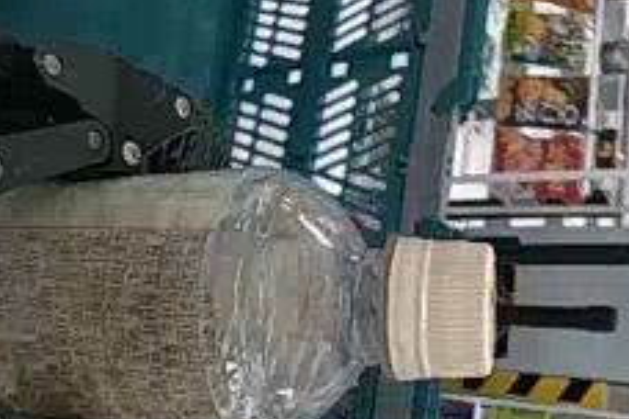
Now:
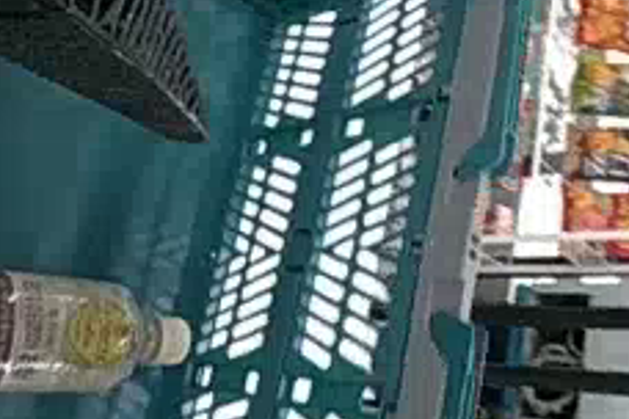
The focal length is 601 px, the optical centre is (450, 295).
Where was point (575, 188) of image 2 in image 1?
[507, 134]
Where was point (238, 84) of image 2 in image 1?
[225, 25]
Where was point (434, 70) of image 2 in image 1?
[412, 20]
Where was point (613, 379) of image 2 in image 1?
[541, 312]
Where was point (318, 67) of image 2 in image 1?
[302, 14]
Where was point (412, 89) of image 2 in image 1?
[391, 37]
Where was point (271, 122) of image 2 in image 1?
[259, 62]
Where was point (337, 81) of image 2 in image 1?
[321, 27]
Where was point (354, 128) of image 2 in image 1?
[339, 70]
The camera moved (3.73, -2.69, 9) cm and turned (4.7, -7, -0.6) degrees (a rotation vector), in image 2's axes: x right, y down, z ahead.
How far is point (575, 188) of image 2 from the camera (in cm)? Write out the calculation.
Match in image 1: (507, 134)
Lens distortion: small
Without the rotation = (507, 134) rotated by (-4.7, 7, 0.6) degrees = (582, 184)
Parallax in x = 582 − 575 = 7 px, too small to triangulate
Depth by eye ≈ 136.5 cm
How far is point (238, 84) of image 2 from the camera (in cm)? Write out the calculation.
Match in image 1: (225, 25)
Lens distortion: small
Without the rotation = (225, 25) rotated by (-4.7, 7, 0.6) degrees = (313, 89)
Parallax in x = 313 − 238 = 75 px
Pixels from centre = 313 − 450 = -137 px
Depth = (focal length × move right − pixels from centre × move ahead) ÷ parallax = (601 × 3.73 − (-137) × 9) ÷ 75 = (2241.73 − (-1233)) ÷ 75 = 3474.73 ÷ 75 = 46.3 cm
